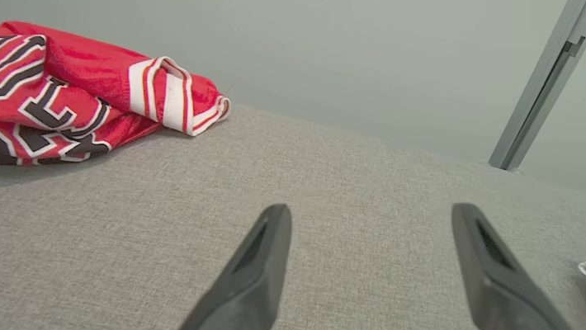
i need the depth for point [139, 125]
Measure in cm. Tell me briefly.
The z-distance from the camera to point [139, 125] is 34.4 cm.
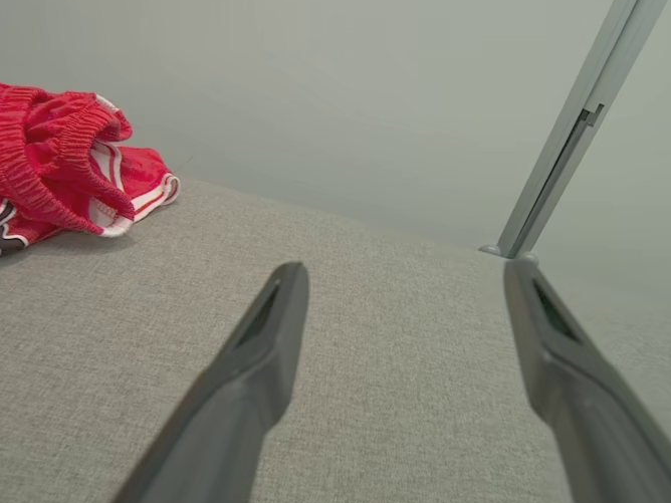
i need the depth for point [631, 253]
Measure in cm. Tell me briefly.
The z-distance from the camera to point [631, 253] is 77.3 cm.
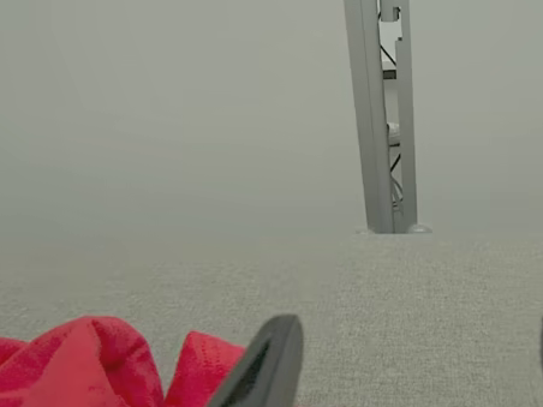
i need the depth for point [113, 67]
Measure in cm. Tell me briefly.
The z-distance from the camera to point [113, 67] is 75.5 cm.
